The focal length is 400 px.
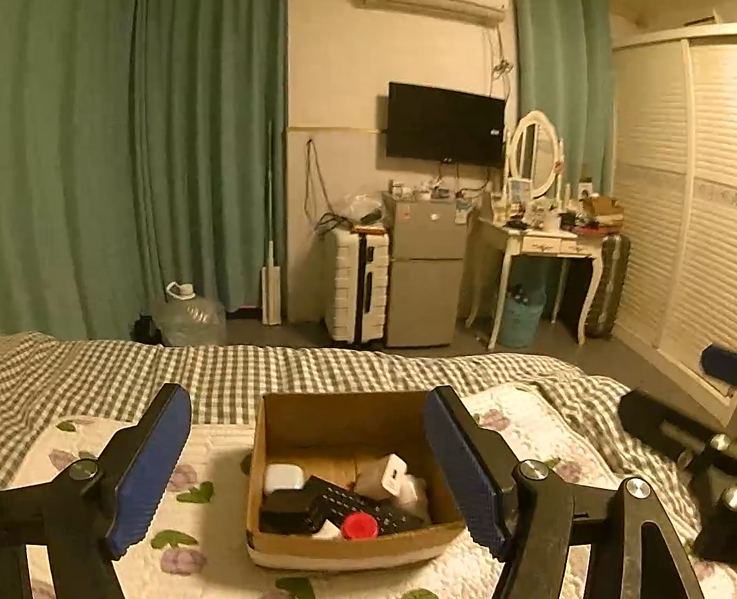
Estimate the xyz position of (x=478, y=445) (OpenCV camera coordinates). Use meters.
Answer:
(0.029, 0.037, 0.094)

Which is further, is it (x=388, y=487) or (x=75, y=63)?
(x=75, y=63)

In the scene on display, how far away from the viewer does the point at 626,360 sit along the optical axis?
6.837 feet

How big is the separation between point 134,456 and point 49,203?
1601 mm

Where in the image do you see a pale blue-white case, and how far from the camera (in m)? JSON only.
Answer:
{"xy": [284, 478], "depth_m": 0.441}

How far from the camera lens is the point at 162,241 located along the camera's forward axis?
2.150 meters

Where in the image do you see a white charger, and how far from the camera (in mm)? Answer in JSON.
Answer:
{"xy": [392, 475], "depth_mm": 435}

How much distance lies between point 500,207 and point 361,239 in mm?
871

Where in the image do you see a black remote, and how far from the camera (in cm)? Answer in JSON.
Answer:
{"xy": [360, 504], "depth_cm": 41.7}

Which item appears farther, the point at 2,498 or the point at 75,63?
the point at 75,63

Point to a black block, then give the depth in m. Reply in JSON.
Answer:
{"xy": [288, 510], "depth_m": 0.371}

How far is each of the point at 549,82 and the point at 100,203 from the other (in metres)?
2.711

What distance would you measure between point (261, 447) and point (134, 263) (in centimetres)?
208.0

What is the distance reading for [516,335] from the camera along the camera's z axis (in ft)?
7.211

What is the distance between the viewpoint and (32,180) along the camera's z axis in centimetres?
98.5

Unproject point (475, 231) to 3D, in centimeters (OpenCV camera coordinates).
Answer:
(65.8, -40.1, 233.0)

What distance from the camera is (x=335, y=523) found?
0.403m

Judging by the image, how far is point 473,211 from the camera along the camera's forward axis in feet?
7.608

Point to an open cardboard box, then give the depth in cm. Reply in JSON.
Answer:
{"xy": [314, 417], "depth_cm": 48.0}

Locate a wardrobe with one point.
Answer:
[707,200]

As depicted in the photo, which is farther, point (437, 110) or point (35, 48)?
point (437, 110)

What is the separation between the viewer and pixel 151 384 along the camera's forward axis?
0.568m

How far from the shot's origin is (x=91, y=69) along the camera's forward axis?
127.2cm
